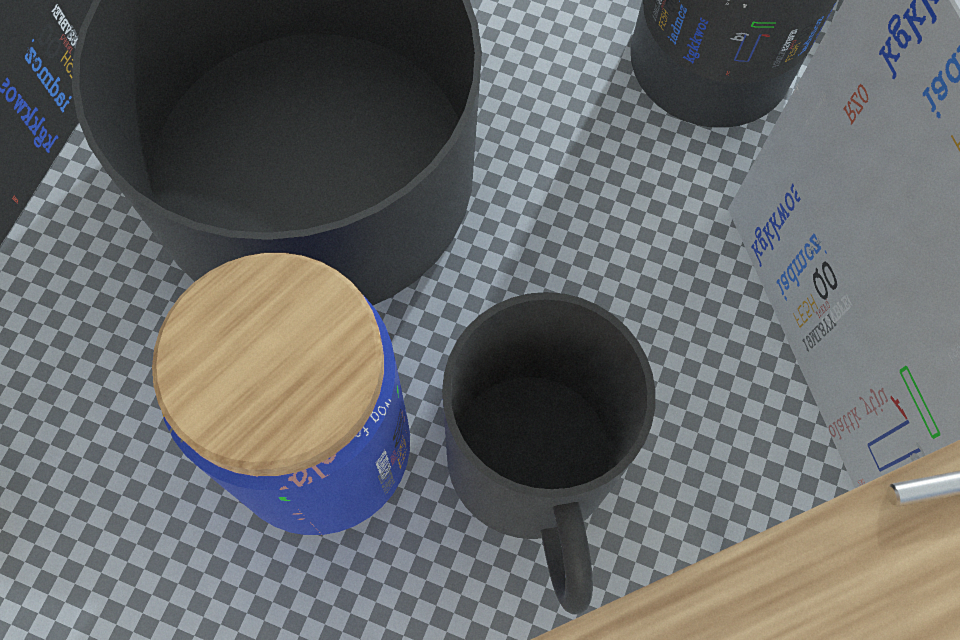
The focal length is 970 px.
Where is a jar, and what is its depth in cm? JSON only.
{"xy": [285, 391], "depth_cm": 31.7}
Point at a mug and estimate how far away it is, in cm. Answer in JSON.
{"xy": [545, 423], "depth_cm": 44.5}
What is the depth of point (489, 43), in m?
0.523
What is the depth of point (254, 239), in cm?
37.6
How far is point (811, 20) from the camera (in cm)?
43.4
